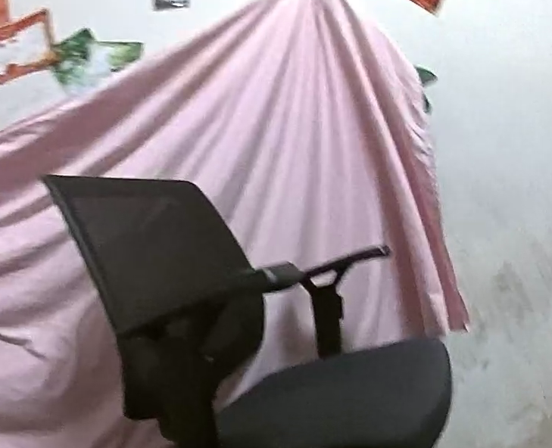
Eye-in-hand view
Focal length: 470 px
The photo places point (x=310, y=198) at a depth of 115 cm.
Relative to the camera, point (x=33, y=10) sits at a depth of 115 cm.
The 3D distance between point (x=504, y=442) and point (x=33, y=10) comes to 190 cm.
